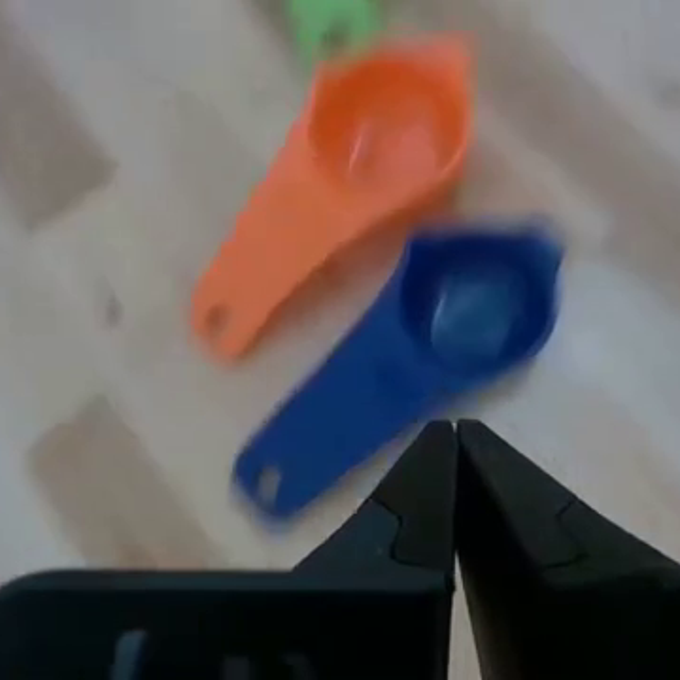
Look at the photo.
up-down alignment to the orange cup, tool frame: up 4 cm
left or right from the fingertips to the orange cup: left
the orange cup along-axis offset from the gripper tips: 13 cm
